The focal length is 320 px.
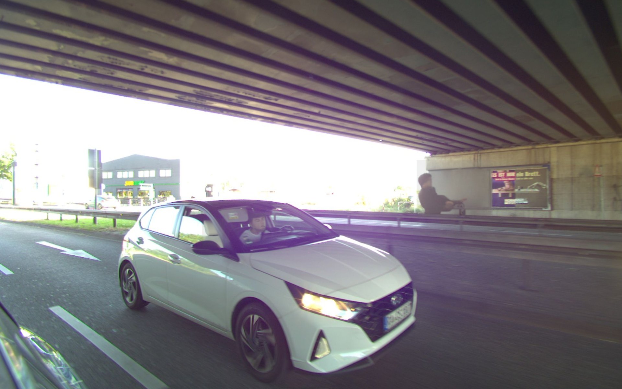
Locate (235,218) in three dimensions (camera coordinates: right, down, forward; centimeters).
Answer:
(-87, 30, 396)

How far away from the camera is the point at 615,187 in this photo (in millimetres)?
18399

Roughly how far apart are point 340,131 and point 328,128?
1.01 meters

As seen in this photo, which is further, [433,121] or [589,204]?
[589,204]

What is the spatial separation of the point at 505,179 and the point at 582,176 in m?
3.96

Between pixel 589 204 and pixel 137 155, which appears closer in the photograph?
pixel 589 204

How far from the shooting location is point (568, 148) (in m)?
19.8

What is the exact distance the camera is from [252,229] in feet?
15.0

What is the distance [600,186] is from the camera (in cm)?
1884

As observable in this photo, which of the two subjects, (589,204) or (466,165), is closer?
(589,204)

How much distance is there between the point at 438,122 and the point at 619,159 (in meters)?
11.7

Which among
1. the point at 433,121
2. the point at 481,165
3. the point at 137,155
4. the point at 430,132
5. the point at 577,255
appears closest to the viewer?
the point at 577,255

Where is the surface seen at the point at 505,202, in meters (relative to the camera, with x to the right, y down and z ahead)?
(13.52, 0.62, 21.89)

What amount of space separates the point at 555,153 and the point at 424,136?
860 cm

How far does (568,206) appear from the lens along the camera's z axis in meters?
19.8

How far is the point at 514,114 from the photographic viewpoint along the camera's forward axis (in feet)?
47.8

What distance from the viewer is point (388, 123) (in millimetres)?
16881

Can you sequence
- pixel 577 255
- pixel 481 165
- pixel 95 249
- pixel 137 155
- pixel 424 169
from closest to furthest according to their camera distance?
pixel 577 255 < pixel 95 249 < pixel 481 165 < pixel 424 169 < pixel 137 155

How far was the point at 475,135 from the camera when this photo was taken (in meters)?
19.1

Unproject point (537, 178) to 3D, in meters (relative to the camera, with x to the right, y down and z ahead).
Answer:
(14.87, -0.95, 20.78)

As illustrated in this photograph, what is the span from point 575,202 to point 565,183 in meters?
1.20

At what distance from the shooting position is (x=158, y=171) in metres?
53.0

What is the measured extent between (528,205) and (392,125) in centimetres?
1170
